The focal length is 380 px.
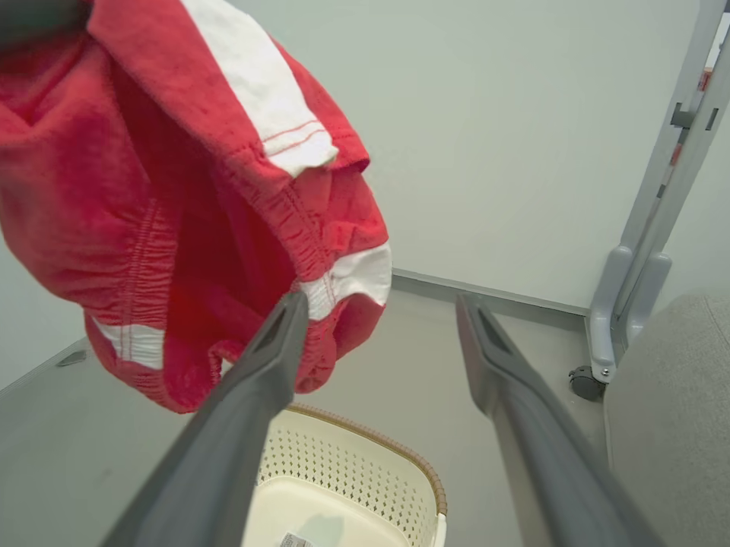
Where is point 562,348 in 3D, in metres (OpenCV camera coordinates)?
(0.426, 0.162, 0.800)

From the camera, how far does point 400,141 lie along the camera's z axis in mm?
792

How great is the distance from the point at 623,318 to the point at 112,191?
88.4 cm

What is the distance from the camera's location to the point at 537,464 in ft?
0.202

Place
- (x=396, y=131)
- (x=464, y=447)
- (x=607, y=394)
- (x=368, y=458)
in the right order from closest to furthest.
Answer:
1. (x=368, y=458)
2. (x=607, y=394)
3. (x=464, y=447)
4. (x=396, y=131)

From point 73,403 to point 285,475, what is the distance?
0.467 meters

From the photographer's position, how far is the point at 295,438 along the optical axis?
52.1 cm

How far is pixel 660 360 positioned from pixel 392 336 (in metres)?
0.513

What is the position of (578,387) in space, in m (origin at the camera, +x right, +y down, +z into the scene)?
(0.398, 0.214, 0.689)

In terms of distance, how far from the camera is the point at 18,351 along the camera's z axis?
2.035 ft

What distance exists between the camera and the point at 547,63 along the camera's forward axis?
62.6 centimetres

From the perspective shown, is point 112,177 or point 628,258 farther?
point 628,258

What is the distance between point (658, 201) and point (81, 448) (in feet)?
3.602

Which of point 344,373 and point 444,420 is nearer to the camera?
point 444,420

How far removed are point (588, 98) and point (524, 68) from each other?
121 millimetres

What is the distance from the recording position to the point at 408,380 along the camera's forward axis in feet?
2.421

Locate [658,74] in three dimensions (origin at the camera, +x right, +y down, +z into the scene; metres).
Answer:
(0.470, -0.318, 0.575)

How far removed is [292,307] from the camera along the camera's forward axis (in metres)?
0.104

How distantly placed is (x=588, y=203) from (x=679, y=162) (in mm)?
150

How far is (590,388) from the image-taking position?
674 mm

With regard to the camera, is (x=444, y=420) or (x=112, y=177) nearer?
(x=112, y=177)

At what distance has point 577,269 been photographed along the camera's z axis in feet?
2.520

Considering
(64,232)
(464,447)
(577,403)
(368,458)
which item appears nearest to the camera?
(64,232)
